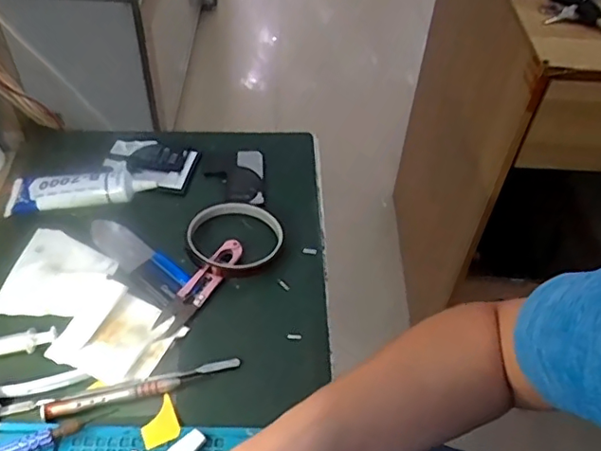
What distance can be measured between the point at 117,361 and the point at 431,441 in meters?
0.232

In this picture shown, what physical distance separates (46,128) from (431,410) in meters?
0.479

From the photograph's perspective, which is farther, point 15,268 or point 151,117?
point 151,117

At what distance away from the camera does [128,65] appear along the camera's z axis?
121.0 cm

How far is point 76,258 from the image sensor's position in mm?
489

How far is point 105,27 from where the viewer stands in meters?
1.160

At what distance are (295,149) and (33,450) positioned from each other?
35.9 centimetres

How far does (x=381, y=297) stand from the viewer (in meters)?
1.845

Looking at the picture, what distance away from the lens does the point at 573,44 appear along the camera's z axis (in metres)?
0.687

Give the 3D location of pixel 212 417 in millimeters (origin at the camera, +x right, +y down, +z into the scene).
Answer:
(-61, 134, 396)

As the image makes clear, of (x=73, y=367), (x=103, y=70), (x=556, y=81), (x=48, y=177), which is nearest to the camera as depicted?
(x=73, y=367)

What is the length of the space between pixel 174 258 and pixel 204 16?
2185mm

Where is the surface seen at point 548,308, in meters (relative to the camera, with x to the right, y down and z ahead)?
(0.160, 0.053, 0.364)

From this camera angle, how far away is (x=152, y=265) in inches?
19.13

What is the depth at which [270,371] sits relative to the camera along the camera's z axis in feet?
1.385

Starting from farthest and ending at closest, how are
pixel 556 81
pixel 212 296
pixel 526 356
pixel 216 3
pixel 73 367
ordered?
1. pixel 216 3
2. pixel 556 81
3. pixel 212 296
4. pixel 73 367
5. pixel 526 356

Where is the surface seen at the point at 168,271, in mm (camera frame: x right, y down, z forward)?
(-113, 39, 482)

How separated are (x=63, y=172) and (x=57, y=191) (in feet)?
0.128

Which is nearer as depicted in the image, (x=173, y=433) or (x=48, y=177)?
(x=173, y=433)

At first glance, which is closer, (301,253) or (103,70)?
(301,253)

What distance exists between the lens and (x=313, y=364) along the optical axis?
0.424 metres

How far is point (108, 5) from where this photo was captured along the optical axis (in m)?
1.120

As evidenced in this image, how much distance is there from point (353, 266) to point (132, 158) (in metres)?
1.324
